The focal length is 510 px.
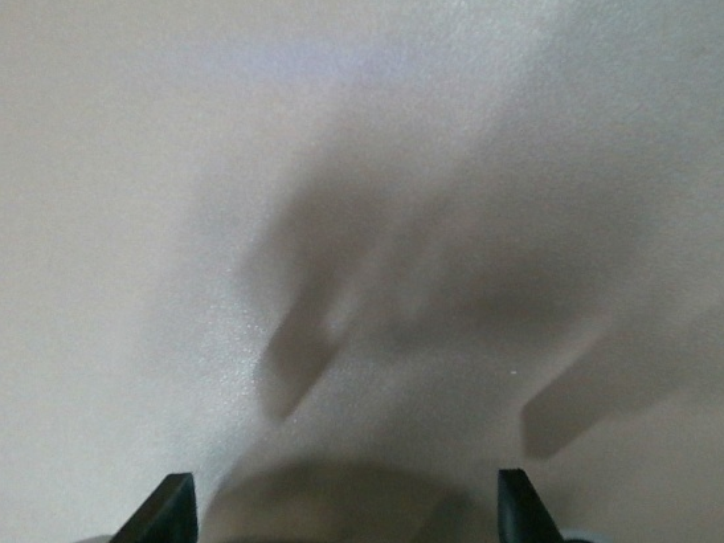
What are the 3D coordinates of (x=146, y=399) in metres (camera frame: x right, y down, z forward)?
(-0.075, 0.045, 0.179)

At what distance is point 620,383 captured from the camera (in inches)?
5.66

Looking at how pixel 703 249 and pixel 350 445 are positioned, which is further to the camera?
pixel 350 445

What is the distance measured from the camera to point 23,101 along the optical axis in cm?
15.1

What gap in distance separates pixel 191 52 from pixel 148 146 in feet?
0.095

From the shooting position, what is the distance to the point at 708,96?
0.117m

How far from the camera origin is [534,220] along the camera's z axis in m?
0.134

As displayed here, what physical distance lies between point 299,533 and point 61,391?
0.101 m

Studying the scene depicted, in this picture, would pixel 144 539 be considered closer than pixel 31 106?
Yes

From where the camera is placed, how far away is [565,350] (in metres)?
0.144

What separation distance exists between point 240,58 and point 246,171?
0.029m

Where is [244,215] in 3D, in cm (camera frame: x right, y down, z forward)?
(-3.4, -1.6, 14.9)

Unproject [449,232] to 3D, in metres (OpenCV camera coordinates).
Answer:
(0.024, -0.011, 0.139)

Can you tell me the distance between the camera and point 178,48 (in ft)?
0.450

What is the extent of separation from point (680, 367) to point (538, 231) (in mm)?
57

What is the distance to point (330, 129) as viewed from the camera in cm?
13.6

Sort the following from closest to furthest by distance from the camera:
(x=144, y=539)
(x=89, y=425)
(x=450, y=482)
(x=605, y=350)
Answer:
(x=144, y=539) → (x=605, y=350) → (x=450, y=482) → (x=89, y=425)

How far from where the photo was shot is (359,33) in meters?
0.127

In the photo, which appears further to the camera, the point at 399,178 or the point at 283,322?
the point at 283,322

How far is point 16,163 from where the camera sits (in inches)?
6.21

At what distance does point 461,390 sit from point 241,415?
0.075 m

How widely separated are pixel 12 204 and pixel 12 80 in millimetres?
37

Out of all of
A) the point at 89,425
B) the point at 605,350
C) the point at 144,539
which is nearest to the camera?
the point at 144,539
